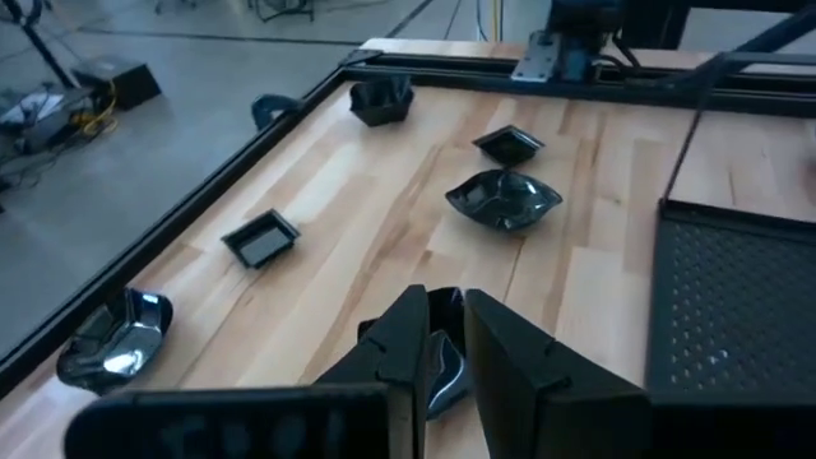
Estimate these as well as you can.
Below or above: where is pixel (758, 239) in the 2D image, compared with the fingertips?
above
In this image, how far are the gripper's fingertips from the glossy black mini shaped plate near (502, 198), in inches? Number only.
12.4
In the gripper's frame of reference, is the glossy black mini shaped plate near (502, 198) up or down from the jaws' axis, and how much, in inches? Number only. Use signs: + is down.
2.1
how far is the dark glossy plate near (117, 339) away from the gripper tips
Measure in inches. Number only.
13.9
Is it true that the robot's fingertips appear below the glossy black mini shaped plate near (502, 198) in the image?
yes
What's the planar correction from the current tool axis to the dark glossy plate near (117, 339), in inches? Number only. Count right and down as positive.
-10.1, 5.7
